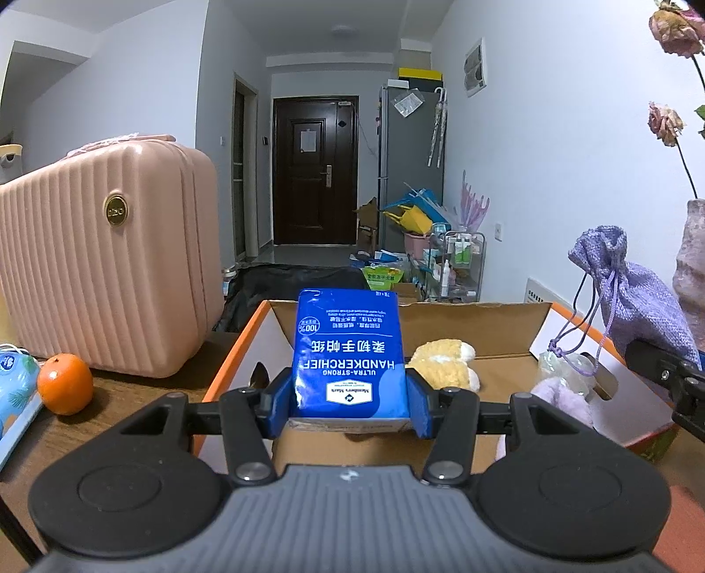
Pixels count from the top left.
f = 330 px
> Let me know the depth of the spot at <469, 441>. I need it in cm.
7.0 cm.
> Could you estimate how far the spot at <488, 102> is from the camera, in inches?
60.7 in.
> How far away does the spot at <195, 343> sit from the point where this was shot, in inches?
12.0 in.
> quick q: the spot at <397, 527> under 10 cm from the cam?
Yes.
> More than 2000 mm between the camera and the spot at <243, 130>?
Yes.
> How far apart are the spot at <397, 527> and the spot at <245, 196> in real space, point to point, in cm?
394.3 cm.
